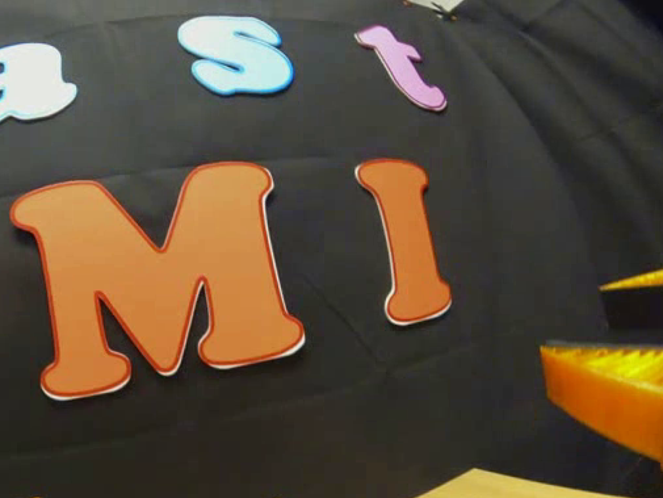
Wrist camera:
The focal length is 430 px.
Prompt: Does the black cloth wall at [130, 469] appear closer to the camera than the point at [382, 205] in this picture? (Y/N)
Response: Y

Prompt: Can you tell how far the point at [243, 193] is from the camera?
Response: ~611 millimeters

Prompt: Not the pixel distance, the real one: how far is the point at [229, 189] from the black cloth wall at [130, 469]?
Response: ~480 millimeters

Prompt: What's the distance to the point at [229, 189] from the camera position?
Response: ~601 millimeters

Prompt: I need to know if the point at [428, 159] is closer than 400 millimeters to the camera. (Y/N)
Response: N

Prompt: Can you estimate how far the point at [243, 193] is from the point at [474, 300]?
Response: ~508 millimeters

Prompt: closest to cam between the point at [462, 302] and the point at [239, 450]?
Response: The point at [239, 450]

